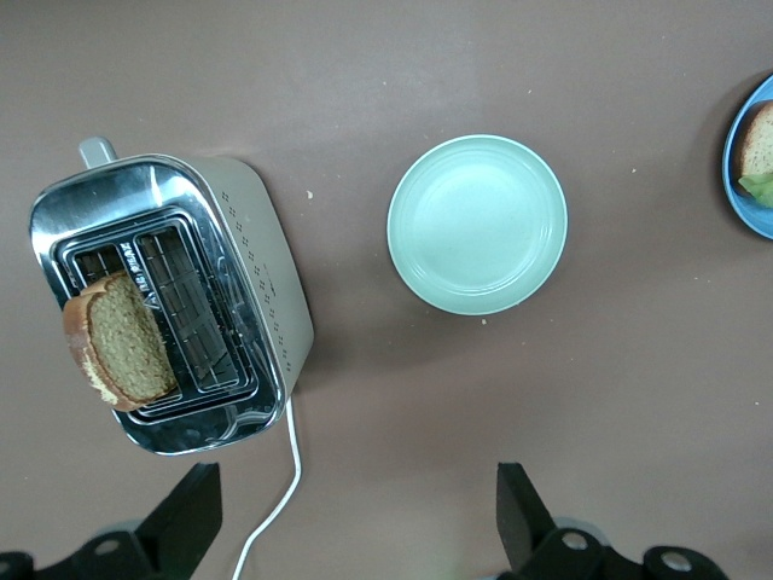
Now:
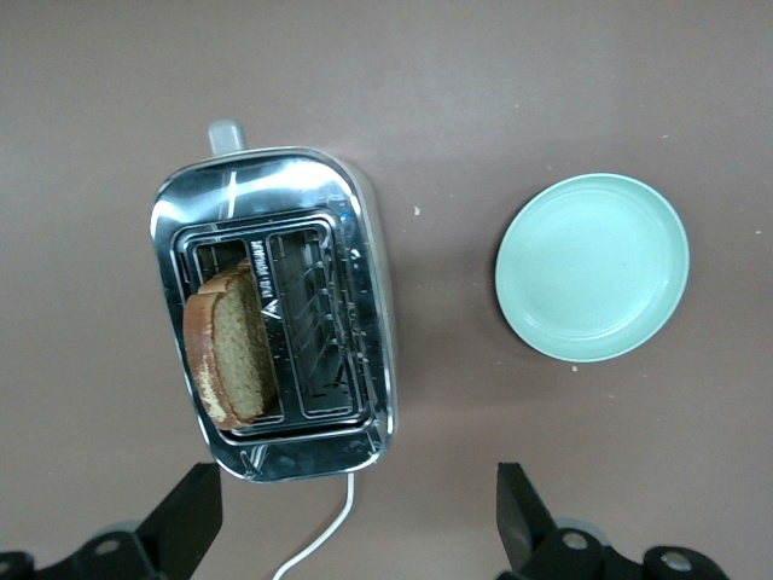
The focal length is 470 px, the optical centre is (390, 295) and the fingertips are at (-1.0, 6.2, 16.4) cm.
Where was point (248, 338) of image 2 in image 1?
[141, 329]
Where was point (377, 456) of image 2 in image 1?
[275, 419]
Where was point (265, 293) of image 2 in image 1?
[142, 287]
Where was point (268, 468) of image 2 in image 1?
[179, 441]
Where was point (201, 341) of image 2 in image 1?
[79, 336]
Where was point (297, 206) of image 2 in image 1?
[152, 207]
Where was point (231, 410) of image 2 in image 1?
[121, 392]
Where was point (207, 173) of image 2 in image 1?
[68, 189]
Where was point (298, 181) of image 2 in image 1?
[149, 185]
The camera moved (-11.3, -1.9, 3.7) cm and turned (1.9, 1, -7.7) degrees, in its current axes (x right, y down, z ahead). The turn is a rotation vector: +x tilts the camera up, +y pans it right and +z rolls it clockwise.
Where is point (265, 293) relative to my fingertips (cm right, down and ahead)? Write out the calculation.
Same point in image 1: (142, 287)
Lens distortion: small
Without the rotation = (142, 287) rotated by (-1.9, -1, 7.7) degrees = (134, 269)
Disparity in x = 134 - 265 = -131 px
Pixels from centre = 134 - 390 = -256 px
Depth = (focal length × move right - pixels from centre × move ahead) / disparity = (470 × (-11.3) - (-256) × 3.7) / (-131) = (-5311 - (-947.2)) / (-131) = -4363.8 / (-131) = 33.3 cm
Right of the camera = (x - centre x) × depth / focal length = (265 - 390) × 33.3 / 470 = -8.9 cm
Down from the camera = (y - centre y) × depth / focal length = (293 - 295) × 33.3 / 470 = -0.1 cm
From the fingertips = (right, down, depth) - fingertips = (-8.9, -0.1, 33.3) - (-1.0, 6.2, 16.4) = (-7.9, -6.3, 16.9) cm
Is that point where the fingertips would close? no
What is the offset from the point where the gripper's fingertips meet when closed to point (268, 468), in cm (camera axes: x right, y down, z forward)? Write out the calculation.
Same point in image 1: (179, 441)
Lens distortion: small
Without the rotation = (179, 441) rotated by (-1.9, -1, 7.7) degrees = (148, 429)
Disparity in x = 148 - 268 = -120 px
Pixels from centre = 148 - 390 = -242 px
Depth = (focal length × move right - pixels from centre × move ahead) / disparity = (470 × (-11.3) - (-242) × 3.7) / (-120) = (-5311 - (-895.4)) / (-120) = -4415.6 / (-120) = 36.8 cm
Right of the camera = (x - centre x) × depth / focal length = (268 - 390) × 36.8 / 470 = -9.6 cm
Down from the camera = (y - centre y) × depth / focal length = (468 - 295) × 36.8 / 470 = 13.5 cm
From the fingertips = (right, down, depth) - fingertips = (-9.6, 13.5, 36.8) - (-1.0, 6.2, 16.4) = (-8.6, 7.3, 20.4) cm
Is that point where the fingertips would close? no
